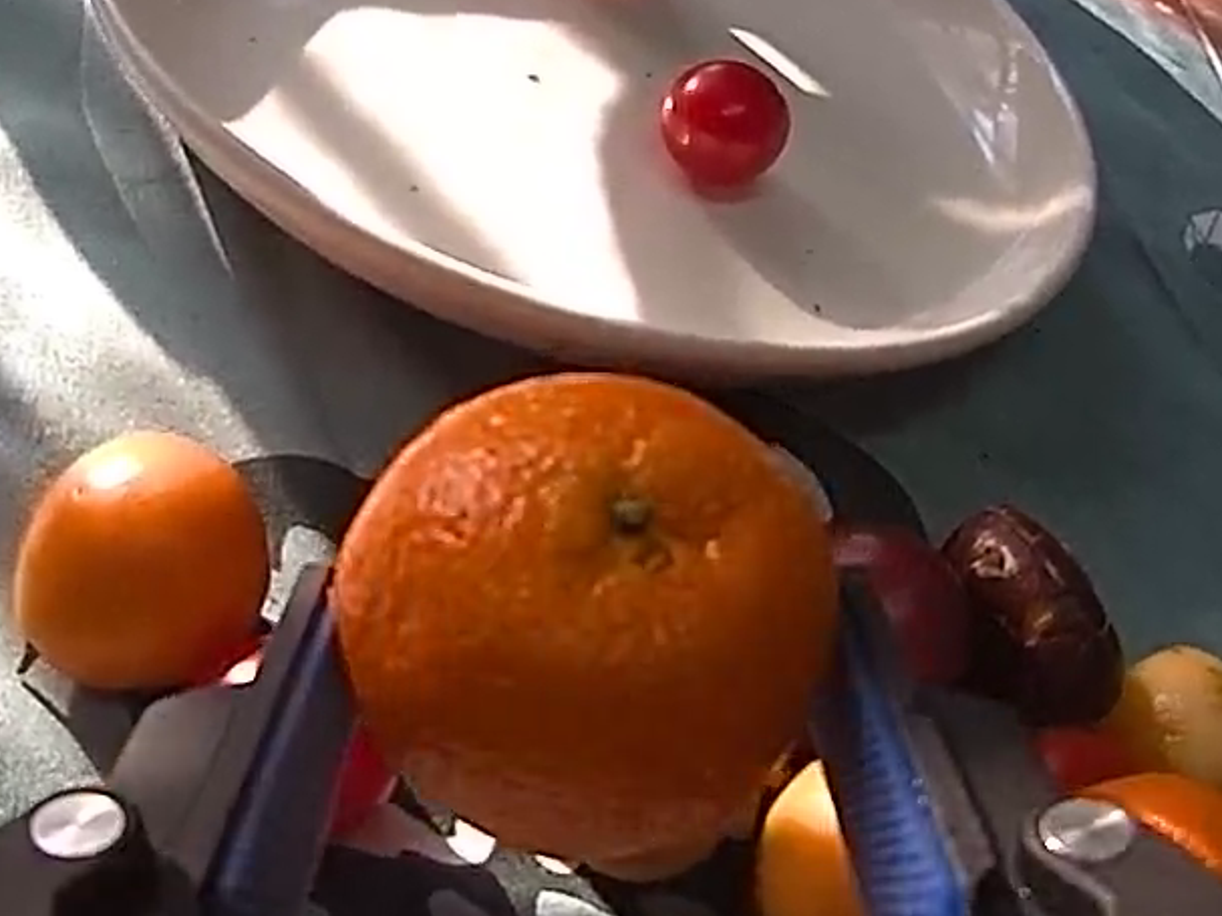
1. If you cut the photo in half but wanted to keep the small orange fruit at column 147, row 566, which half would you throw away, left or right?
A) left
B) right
B
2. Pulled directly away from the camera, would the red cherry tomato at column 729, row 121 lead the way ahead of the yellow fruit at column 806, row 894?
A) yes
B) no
A
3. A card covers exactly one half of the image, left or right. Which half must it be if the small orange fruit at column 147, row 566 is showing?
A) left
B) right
B
